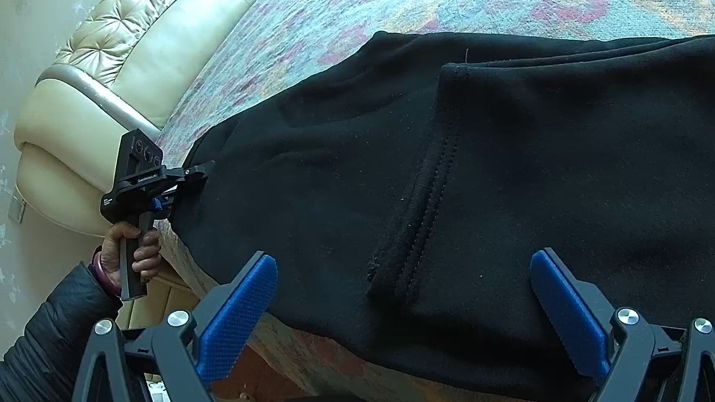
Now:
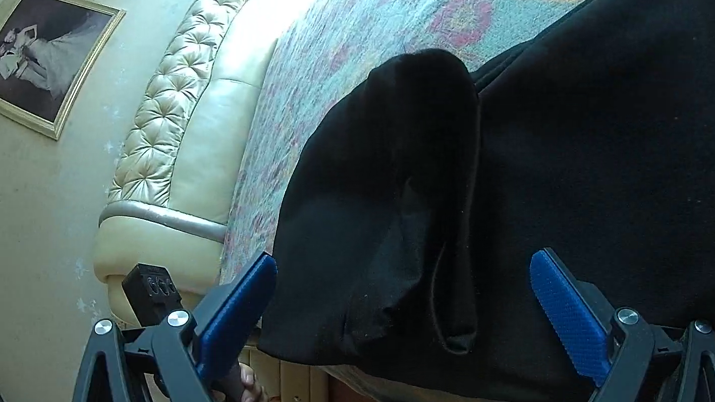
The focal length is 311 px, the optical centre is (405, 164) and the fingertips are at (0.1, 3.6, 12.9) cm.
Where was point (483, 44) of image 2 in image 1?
[596, 27]
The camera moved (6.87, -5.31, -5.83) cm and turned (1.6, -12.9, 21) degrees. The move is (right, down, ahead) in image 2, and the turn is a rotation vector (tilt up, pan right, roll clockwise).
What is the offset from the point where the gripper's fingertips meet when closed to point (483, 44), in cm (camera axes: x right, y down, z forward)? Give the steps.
Same point in image 1: (596, 27)
Lens distortion: too large to triangulate
Estimated depth ≈ 20.0 cm
Right of the camera ≈ 5.4 cm
Down from the camera ≈ -8.3 cm
Offset = (right, down, depth) - fingertips = (5.4, -8.3, 20.0) - (0.1, 3.6, 12.9) = (5.3, -11.9, 7.1) cm
Between the fingers? no
